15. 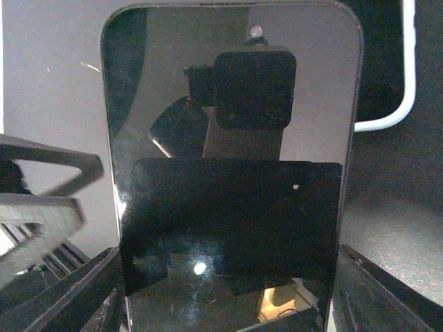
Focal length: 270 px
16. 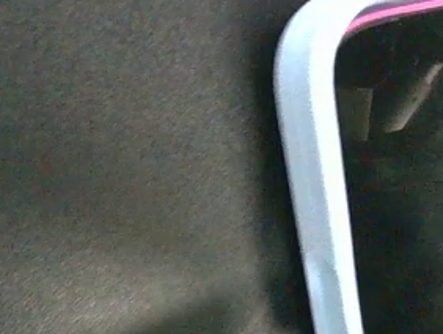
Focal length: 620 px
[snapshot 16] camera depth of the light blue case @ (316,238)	0.103 m
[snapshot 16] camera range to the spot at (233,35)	0.102 m
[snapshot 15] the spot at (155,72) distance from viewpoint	0.075 m
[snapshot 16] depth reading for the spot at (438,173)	0.097 m
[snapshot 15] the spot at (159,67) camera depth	0.075 m
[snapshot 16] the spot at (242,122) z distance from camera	0.104 m
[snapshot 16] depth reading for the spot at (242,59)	0.104 m
